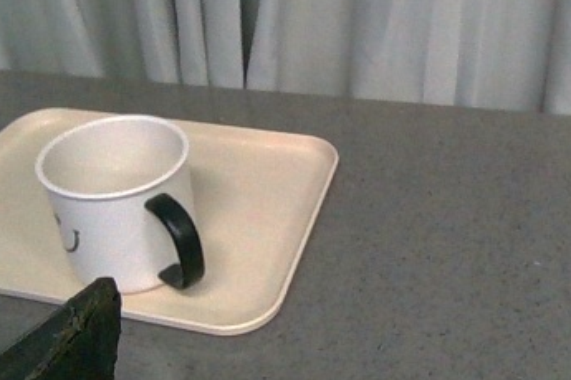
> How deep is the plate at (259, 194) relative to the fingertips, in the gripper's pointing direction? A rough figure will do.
Approximately 14 in.
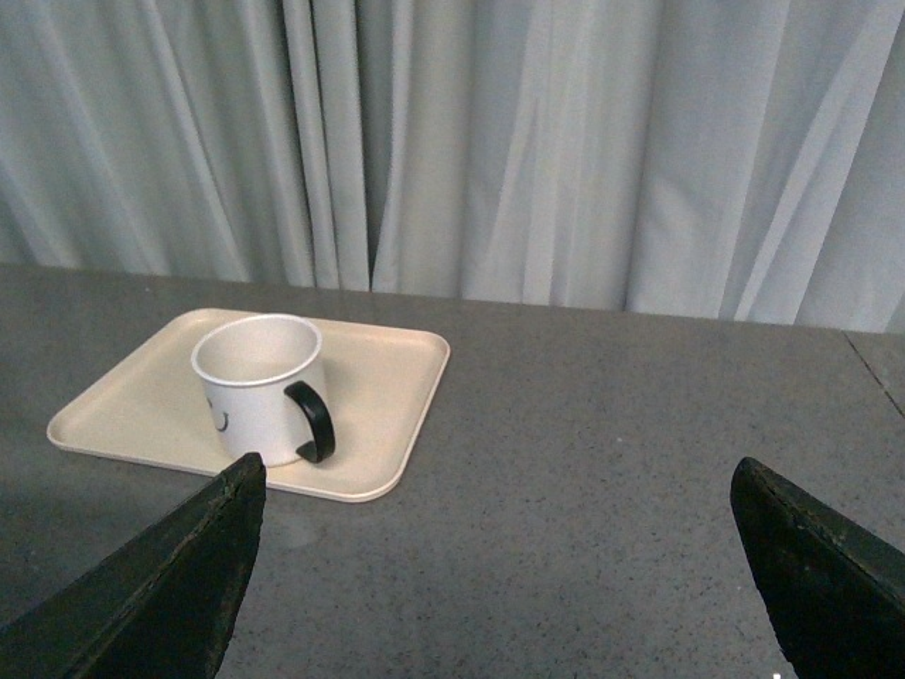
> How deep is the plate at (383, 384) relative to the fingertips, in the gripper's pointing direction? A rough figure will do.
Approximately 14 in.
